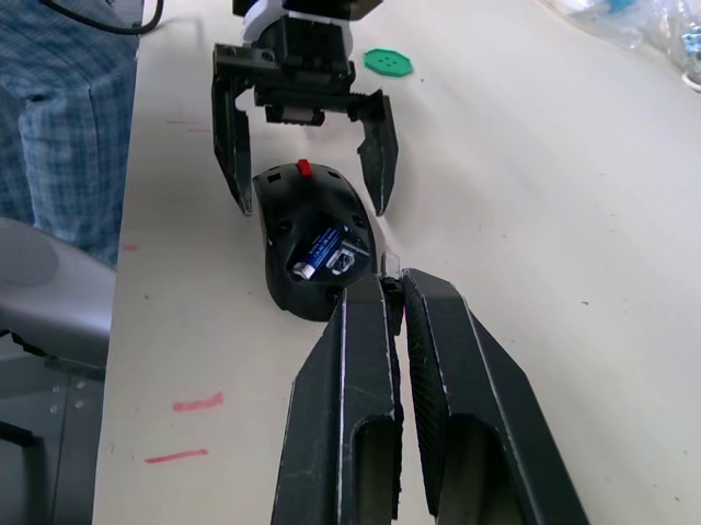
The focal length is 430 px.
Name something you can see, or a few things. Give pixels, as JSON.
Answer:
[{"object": "receiver", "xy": [388, 265]}]

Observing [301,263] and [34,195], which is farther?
[34,195]

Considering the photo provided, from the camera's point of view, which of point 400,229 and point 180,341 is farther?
point 400,229

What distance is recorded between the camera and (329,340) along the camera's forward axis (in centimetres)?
7.3

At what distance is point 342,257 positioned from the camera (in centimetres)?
22.1

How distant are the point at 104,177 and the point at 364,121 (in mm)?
543

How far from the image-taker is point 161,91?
31.9 cm

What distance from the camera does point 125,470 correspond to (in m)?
0.162

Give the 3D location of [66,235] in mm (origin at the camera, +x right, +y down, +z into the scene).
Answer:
(-464, -34, 699)

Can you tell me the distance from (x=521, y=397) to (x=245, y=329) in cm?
16.6

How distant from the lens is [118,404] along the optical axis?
17.7 cm

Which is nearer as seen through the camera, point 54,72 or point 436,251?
point 436,251

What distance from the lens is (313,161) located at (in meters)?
0.292

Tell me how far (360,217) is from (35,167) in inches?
23.58

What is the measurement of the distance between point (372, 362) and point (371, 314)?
1.1cm

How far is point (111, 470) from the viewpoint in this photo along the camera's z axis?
0.161 meters

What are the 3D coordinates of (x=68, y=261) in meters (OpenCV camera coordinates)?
(-0.245, 0.005, 0.371)

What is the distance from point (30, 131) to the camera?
57.4cm
